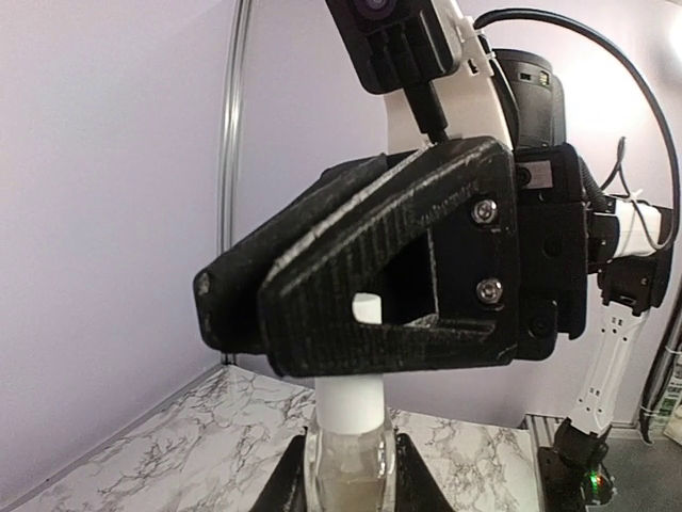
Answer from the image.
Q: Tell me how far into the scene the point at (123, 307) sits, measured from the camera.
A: Estimated at 55.5 centimeters.
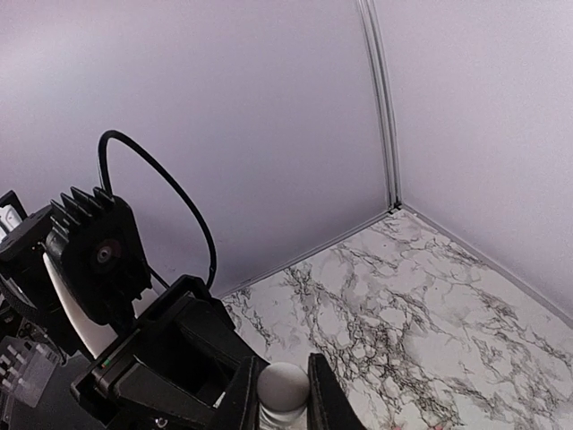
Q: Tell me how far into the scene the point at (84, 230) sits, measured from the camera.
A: Estimated at 9.0 centimeters.
